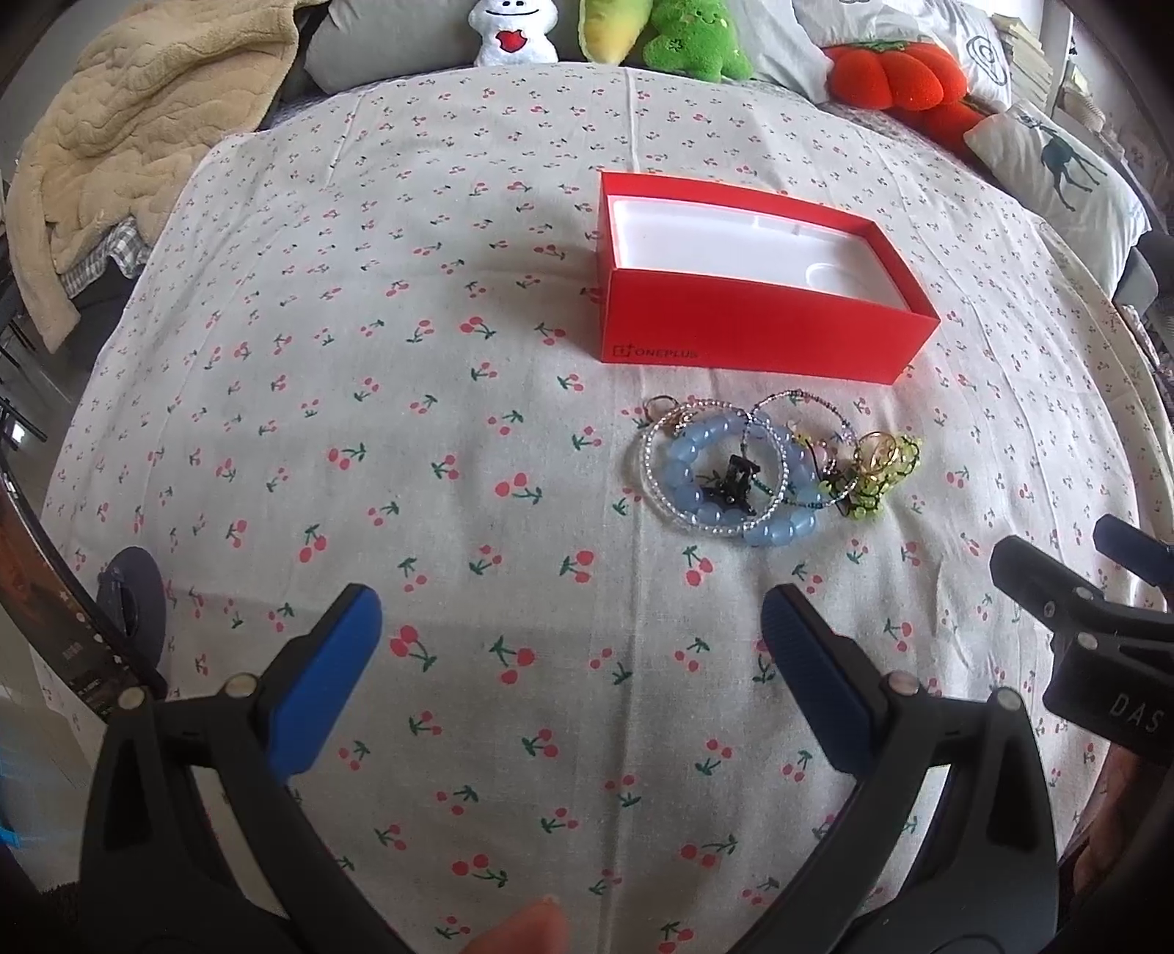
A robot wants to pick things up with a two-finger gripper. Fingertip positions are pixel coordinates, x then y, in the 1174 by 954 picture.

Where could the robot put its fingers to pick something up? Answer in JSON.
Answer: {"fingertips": [[868, 429], [884, 514]]}

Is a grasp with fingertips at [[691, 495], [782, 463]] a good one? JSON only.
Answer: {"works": false, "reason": "slips"}

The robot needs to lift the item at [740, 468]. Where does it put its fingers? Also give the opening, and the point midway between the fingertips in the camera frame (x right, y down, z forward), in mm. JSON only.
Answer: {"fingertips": [[710, 465], [769, 489]], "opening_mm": 28, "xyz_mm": [72, 6, 180]}

